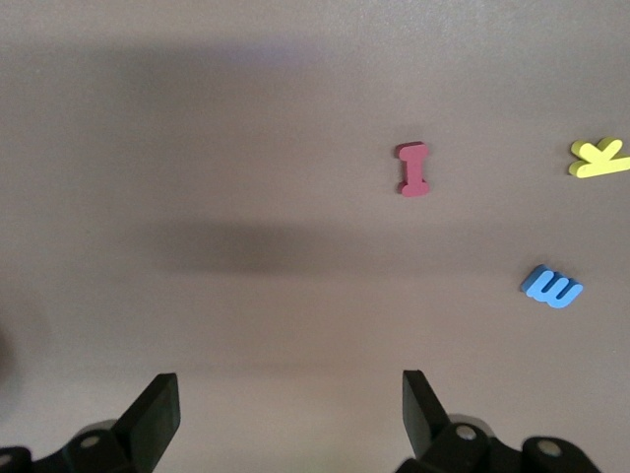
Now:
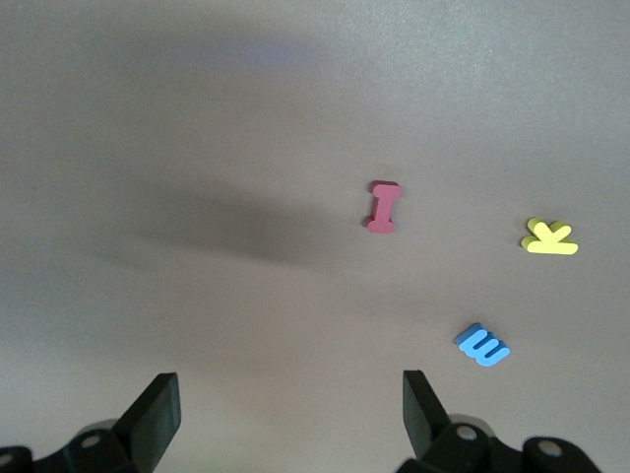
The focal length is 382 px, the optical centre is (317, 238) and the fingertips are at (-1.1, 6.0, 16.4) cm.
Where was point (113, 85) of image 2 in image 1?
[132, 118]
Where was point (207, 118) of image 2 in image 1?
[222, 125]
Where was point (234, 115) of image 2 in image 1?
[246, 116]
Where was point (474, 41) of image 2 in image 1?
out of view
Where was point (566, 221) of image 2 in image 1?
[614, 135]
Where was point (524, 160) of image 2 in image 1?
[551, 84]
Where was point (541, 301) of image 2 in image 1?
[605, 227]
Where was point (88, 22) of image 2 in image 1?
[98, 67]
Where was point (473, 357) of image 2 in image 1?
[544, 301]
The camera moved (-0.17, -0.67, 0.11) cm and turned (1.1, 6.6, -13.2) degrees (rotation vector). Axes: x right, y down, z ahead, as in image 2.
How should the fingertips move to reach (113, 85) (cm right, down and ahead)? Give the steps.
Same point in image 1: (132, 118)
Lens distortion: small
Corrected for the turn = (132, 118) rotated by (-1.1, -6.6, 13.2) degrees = (110, 73)
Parallax in y = 73 - 85 = -12 px
Pixels from centre = 73 - 238 = -165 px
Depth = (focal length · move down - pixels from centre · move ahead) / parallax = (382 · (-0.67) - (-165) · 0.11) / (-12) = (-255.94 - (-18.15)) / (-12) = -237.79 / (-12) = 19.8 cm
Right of the camera = (x - centre x) · depth / focal length = (113 - 317) · 19.8 / 382 = -10.6 cm
Down from the camera = (y - centre y) · depth / focal length = (85 - 238) · 19.8 / 382 = -7.9 cm
Offset = (right, down, depth) - fingertips = (-10.6, -7.9, 19.8) - (-1.1, 6.0, 16.4) = (-9.5, -13.9, 3.4) cm
Would the fingertips close on that exact spot? no
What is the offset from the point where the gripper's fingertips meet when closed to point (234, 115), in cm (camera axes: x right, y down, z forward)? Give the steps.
Same point in image 1: (246, 116)
Lens distortion: small
Corrected for the turn = (246, 116) rotated by (-1.1, -6.6, 13.2) degrees = (230, 103)
Parallax in y = 103 - 115 = -12 px
Pixels from centre = 103 - 238 = -135 px
Depth = (focal length · move down - pixels from centre · move ahead) / parallax = (382 · (-0.67) - (-135) · 0.11) / (-12) = (-255.94 - (-14.85)) / (-12) = -241.09 / (-12) = 20.1 cm
Right of the camera = (x - centre x) · depth / focal length = (234 - 317) · 20.1 / 382 = -4.4 cm
Down from the camera = (y - centre y) · depth / focal length = (115 - 238) · 20.1 / 382 = -6.5 cm
Offset = (right, down, depth) - fingertips = (-4.4, -6.5, 20.1) - (-1.1, 6.0, 16.4) = (-3.3, -12.5, 3.7) cm
Would the fingertips close on that exact spot? no
